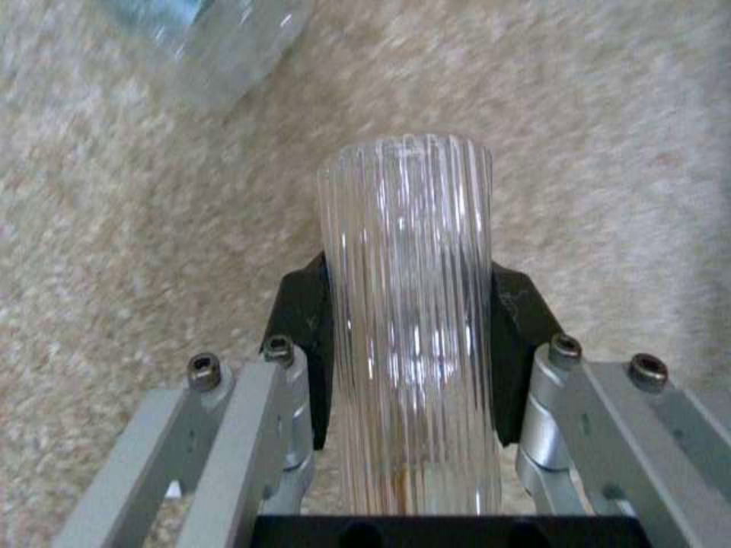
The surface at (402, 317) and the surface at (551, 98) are 17.6cm apart.
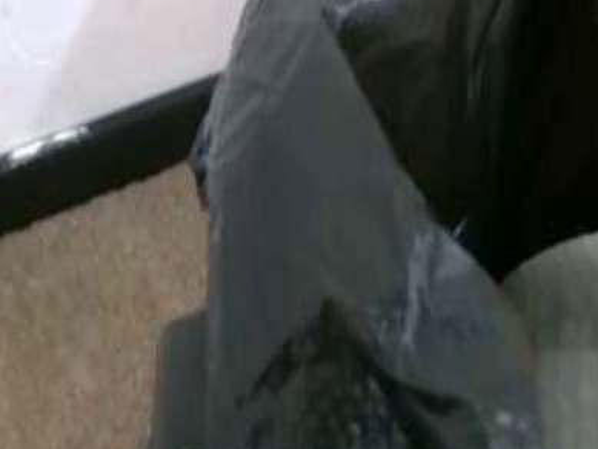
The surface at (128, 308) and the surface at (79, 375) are 5.3cm apart.
